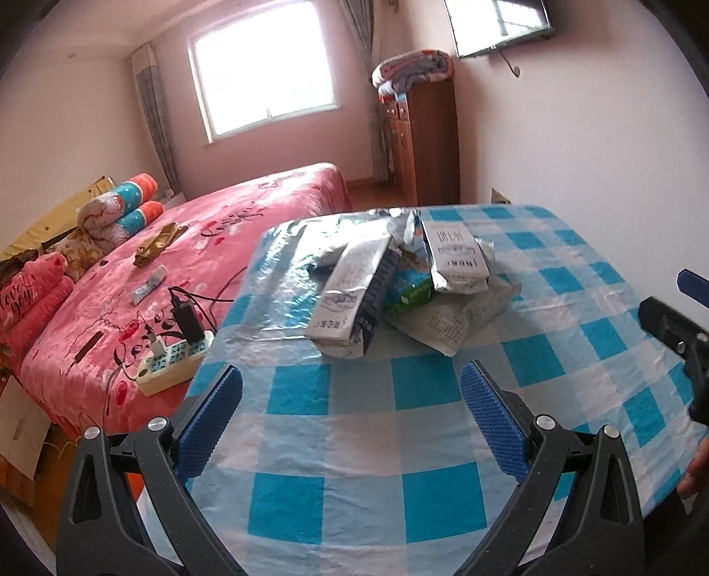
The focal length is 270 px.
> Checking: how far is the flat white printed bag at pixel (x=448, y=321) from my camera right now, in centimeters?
About 24.0 centimeters.
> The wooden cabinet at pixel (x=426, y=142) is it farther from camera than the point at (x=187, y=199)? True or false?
False.
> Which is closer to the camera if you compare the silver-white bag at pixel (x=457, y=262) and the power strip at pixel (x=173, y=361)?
The silver-white bag.
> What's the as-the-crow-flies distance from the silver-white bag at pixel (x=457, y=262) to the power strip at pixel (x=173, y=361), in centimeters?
About 44.8 centimeters.
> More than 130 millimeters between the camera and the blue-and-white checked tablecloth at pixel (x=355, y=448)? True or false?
True.
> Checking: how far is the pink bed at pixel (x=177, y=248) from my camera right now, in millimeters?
About 912 millimeters.
